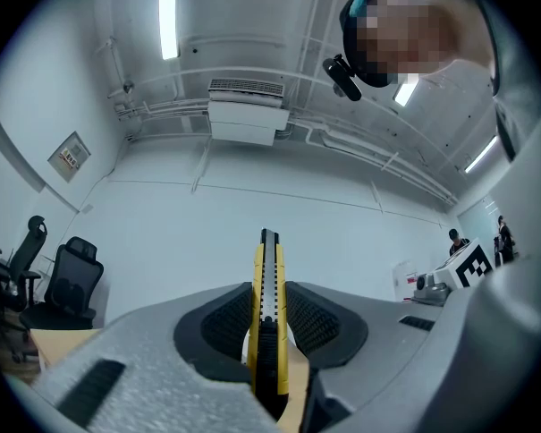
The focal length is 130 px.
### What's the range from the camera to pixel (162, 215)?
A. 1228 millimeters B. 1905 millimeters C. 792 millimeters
A

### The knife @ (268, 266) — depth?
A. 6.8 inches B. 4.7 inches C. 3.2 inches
B

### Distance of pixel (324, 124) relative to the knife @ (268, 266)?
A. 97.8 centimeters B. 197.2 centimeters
B

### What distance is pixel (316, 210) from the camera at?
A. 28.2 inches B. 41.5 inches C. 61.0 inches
C

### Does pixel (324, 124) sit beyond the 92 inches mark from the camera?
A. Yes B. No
B

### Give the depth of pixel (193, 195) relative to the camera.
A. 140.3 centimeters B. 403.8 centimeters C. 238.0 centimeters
A

